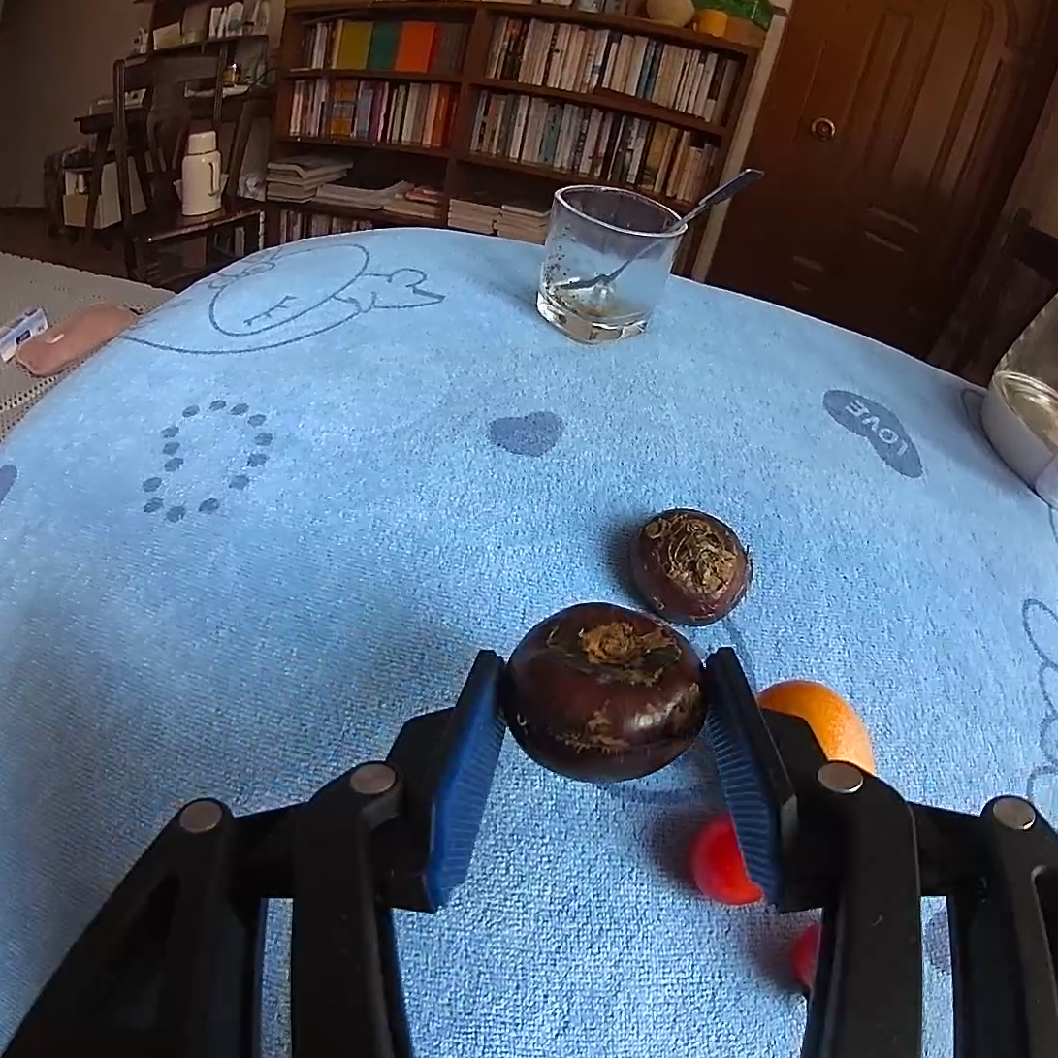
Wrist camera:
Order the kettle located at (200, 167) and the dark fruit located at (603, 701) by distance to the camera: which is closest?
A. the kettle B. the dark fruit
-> B.
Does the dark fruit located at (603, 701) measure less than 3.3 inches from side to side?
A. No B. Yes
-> B.
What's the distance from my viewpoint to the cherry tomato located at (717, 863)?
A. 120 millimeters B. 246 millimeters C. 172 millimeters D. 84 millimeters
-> A.
